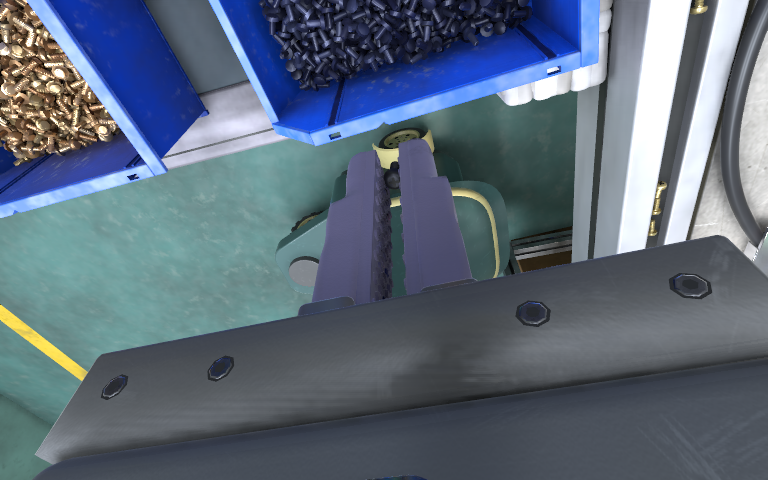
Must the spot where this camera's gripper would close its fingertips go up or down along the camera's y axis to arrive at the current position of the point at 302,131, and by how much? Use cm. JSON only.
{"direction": "up", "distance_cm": 2.9}

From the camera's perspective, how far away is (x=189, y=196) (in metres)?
1.236

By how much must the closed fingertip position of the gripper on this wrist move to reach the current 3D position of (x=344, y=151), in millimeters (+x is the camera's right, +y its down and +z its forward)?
(-114, -221, 986)

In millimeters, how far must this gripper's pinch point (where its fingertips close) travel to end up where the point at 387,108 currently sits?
58

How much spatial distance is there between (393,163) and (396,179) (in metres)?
0.010

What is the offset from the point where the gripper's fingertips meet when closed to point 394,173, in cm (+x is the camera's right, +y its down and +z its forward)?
(0.0, 0.3, -0.9)

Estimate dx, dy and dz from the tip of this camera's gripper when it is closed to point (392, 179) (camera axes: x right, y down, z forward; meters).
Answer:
(-0.001, 0.005, -0.008)

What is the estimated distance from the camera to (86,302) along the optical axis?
5.074 ft

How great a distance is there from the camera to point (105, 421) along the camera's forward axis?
65 mm

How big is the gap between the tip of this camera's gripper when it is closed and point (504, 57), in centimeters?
9.6

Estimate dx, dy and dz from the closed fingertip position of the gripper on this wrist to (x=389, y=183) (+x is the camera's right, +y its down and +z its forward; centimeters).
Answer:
(-0.2, 0.6, -0.7)

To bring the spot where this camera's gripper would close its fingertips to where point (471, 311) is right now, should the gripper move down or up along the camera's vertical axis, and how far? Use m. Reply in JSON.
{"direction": "down", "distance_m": 0.037}

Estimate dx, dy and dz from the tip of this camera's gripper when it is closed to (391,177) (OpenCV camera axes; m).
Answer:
(-0.001, 0.004, -0.009)

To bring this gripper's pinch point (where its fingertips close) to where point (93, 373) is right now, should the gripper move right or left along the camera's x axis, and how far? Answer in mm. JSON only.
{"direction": "left", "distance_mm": 57}

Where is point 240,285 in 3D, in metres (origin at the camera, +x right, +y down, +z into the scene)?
(-0.523, 0.166, 1.481)

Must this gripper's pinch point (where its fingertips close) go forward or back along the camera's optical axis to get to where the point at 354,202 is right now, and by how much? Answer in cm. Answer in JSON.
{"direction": "back", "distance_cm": 3.1}

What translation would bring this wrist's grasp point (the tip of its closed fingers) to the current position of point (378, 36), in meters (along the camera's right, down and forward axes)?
(-0.007, -0.084, 0.070)

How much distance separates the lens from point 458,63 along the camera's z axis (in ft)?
0.693
